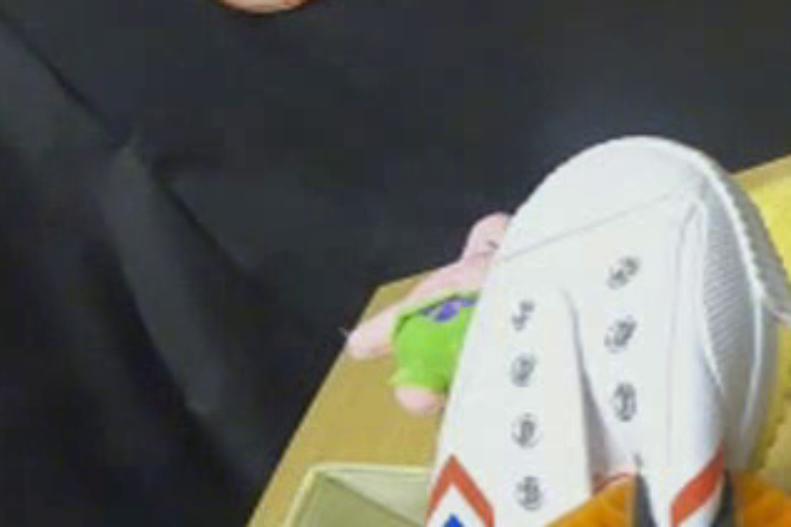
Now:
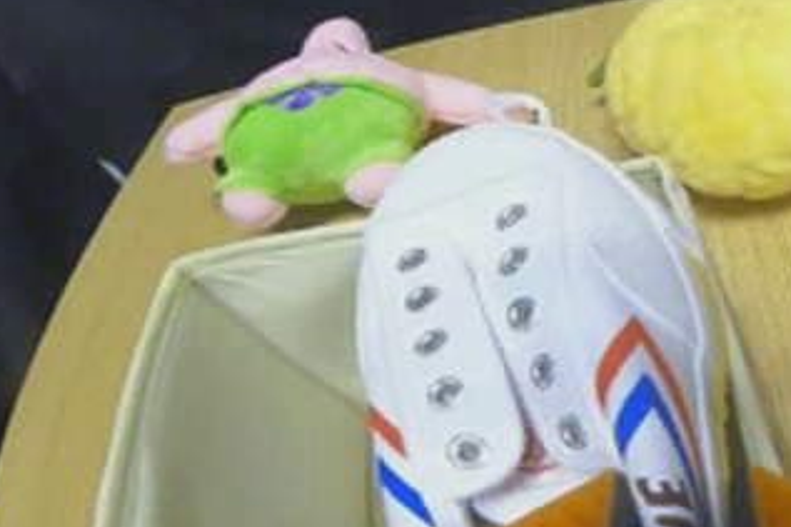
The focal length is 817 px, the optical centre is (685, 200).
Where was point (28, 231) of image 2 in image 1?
[269, 388]
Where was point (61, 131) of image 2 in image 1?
[293, 302]
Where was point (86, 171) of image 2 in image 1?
[321, 337]
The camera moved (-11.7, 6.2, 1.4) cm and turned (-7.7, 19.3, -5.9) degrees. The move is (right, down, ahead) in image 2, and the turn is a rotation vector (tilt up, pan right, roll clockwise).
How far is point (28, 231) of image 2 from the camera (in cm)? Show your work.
Same point in image 1: (269, 388)
Lens distortion: too large to triangulate
Depth ~ 82.6 cm
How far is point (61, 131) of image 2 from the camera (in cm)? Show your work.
Same point in image 1: (293, 302)
Lens distortion: too large to triangulate
Depth ~ 83.5 cm
